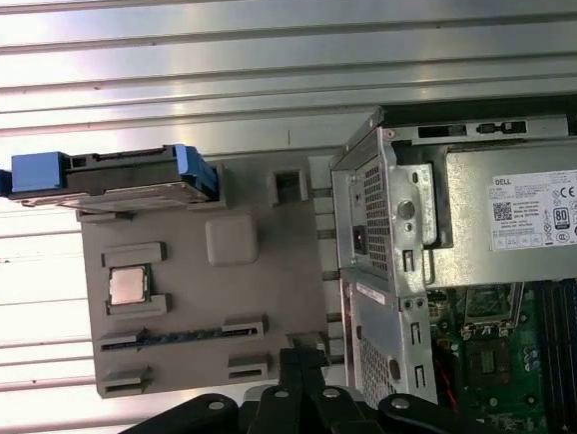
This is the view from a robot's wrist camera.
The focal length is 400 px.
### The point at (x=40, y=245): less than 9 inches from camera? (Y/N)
N.

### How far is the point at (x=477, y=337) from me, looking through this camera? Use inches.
14.4 inches.

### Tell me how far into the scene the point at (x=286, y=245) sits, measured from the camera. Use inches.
14.6 inches.

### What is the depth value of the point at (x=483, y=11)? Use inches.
15.7 inches.

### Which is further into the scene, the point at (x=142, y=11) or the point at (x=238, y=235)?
The point at (x=142, y=11).

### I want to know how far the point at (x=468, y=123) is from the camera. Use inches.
8.6 inches.

